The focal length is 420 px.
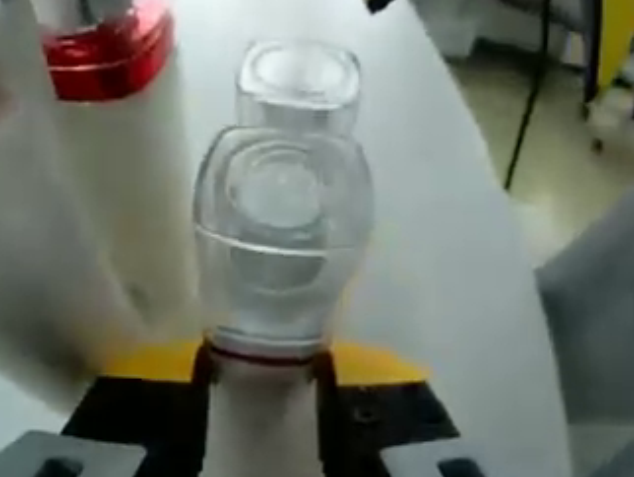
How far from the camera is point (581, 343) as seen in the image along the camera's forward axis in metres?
0.202

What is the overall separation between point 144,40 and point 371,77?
27.1cm

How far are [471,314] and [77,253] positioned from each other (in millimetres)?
180

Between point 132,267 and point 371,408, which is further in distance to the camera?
point 132,267

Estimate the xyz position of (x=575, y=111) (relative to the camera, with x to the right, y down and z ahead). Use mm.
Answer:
(1573, -645, 2065)

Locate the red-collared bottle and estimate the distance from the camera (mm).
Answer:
(89, 0), 67 mm

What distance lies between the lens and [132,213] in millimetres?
101

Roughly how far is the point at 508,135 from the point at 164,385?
1.979m

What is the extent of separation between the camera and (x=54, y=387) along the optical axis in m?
0.075

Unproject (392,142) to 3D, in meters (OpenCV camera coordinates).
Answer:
(0.052, -0.062, 0.272)

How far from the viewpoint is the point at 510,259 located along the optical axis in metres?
0.222

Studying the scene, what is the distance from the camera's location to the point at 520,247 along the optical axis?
228 millimetres

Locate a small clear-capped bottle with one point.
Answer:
(280, 213)

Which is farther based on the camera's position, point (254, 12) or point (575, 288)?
point (254, 12)

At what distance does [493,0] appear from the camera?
6.144ft

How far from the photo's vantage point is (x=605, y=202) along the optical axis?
5.230 feet

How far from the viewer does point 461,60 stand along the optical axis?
215.8 cm

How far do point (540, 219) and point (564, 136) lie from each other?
2.296 ft

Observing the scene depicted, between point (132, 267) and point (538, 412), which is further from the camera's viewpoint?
point (538, 412)
